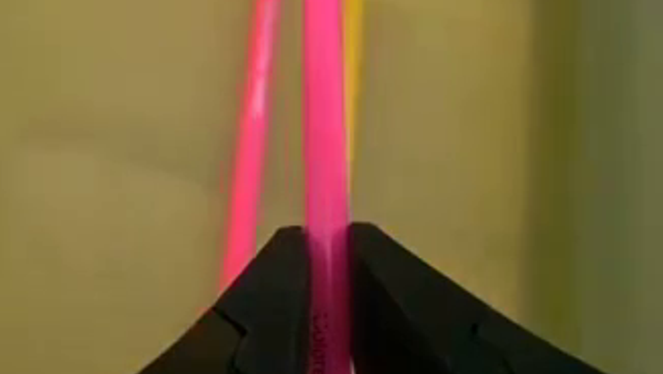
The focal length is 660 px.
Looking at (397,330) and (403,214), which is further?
(403,214)

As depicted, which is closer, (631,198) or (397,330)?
(397,330)

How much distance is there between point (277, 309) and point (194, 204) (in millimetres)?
109

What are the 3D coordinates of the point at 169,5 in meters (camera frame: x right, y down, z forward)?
(-0.046, -0.052, 0.183)

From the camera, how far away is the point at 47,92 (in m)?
0.17

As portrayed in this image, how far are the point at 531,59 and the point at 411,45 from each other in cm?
4.0

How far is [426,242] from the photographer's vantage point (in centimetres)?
19.6

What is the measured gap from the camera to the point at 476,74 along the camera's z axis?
20.7 centimetres

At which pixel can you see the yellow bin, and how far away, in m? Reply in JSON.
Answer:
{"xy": [582, 177], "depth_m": 0.204}

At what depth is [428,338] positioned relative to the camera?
0.07 metres

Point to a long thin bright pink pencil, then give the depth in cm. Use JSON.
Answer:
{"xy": [320, 35], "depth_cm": 10.6}

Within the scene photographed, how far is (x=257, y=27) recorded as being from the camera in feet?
0.62

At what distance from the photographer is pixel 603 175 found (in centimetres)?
19.8

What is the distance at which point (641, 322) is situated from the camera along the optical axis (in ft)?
0.61

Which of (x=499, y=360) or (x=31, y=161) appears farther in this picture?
(x=31, y=161)

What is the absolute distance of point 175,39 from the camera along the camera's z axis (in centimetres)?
18.2

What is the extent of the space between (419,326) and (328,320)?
2.6 cm

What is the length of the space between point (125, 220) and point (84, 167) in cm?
1.8

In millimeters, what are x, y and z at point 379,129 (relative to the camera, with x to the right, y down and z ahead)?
(14, -17, 196)
